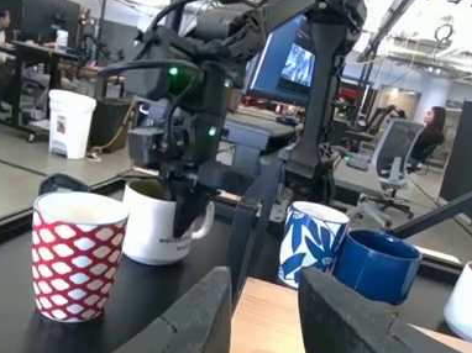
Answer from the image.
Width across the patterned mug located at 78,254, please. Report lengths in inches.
3.1 in
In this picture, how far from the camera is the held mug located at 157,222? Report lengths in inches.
20.1 in
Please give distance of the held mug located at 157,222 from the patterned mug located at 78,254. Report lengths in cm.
16.5 cm
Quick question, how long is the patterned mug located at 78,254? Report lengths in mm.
131 mm
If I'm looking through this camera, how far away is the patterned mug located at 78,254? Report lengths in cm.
35.3 cm
